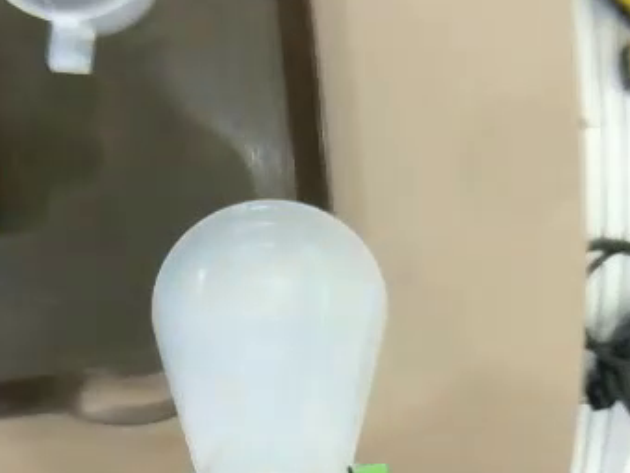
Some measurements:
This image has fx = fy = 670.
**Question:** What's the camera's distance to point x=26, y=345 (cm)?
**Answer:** 43.5 cm

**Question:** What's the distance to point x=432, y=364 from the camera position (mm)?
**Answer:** 508 mm

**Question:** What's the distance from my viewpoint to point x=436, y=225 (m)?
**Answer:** 0.487 m

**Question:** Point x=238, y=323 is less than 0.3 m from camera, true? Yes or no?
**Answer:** yes

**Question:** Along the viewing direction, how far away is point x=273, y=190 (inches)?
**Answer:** 17.7 in

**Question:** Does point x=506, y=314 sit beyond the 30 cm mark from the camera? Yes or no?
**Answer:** yes

